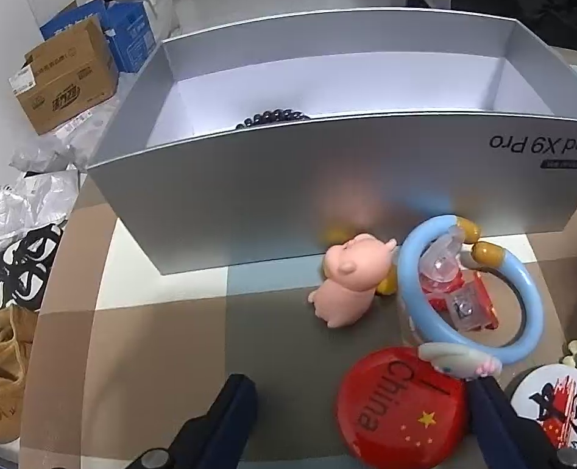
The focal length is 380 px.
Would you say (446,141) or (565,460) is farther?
(446,141)

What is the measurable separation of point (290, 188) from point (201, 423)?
0.074 metres

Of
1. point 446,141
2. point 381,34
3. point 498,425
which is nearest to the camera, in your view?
point 498,425

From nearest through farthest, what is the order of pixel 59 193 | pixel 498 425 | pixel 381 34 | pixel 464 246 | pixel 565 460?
1. pixel 565 460
2. pixel 498 425
3. pixel 464 246
4. pixel 381 34
5. pixel 59 193

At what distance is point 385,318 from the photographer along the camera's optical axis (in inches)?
5.01

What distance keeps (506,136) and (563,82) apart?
2.49 inches

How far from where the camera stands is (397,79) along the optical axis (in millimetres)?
185

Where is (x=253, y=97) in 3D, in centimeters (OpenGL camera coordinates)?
(-2.1, 7.4, -19.4)

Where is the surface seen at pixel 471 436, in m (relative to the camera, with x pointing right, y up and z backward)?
(0.057, -0.064, -0.096)

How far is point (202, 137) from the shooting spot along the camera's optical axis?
10.3cm

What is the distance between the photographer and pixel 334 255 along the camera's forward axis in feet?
0.407

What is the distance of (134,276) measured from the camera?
15.7 centimetres

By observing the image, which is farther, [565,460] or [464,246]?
[464,246]

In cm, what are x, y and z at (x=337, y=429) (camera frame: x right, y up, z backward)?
(1.4, -6.1, -10.6)

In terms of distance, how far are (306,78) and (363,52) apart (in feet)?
0.106

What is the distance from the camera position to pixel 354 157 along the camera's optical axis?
110mm

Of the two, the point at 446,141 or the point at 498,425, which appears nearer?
the point at 498,425

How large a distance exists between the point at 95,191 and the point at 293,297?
140 mm

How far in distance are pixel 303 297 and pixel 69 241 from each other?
0.438 ft

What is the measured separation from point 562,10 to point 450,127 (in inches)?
17.37

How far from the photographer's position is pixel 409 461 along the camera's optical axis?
9.0 cm

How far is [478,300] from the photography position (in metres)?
0.106

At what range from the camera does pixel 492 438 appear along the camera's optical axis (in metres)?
0.077
